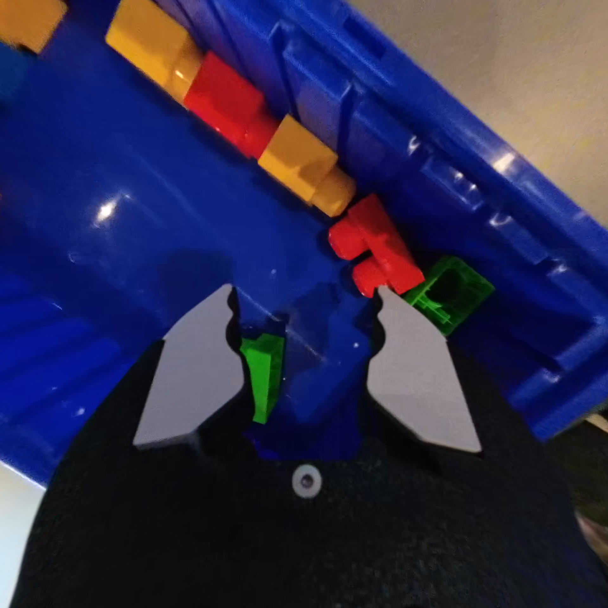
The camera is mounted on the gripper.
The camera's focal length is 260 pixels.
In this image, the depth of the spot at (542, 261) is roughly 10.3 cm.
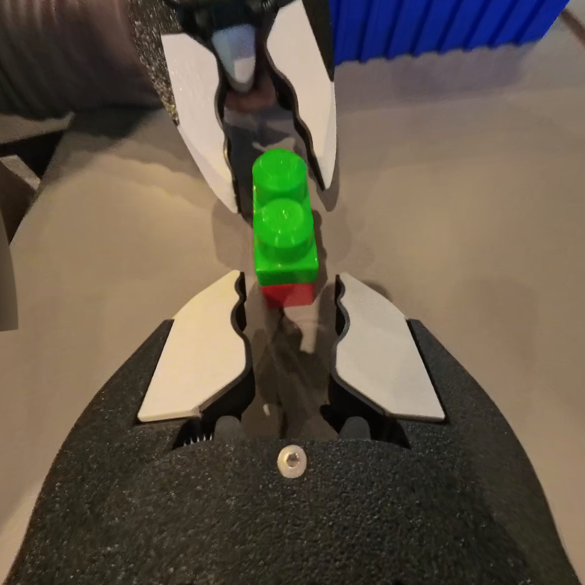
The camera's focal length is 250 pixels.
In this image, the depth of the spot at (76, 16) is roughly 19.4 cm.
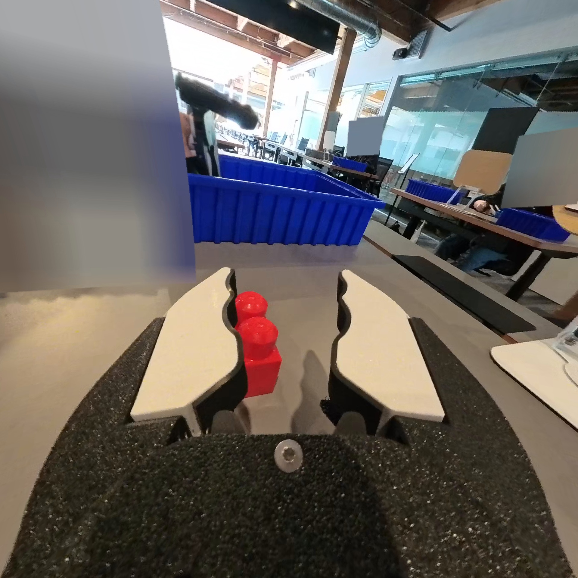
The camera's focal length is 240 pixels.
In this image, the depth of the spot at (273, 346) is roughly 16.7 cm.
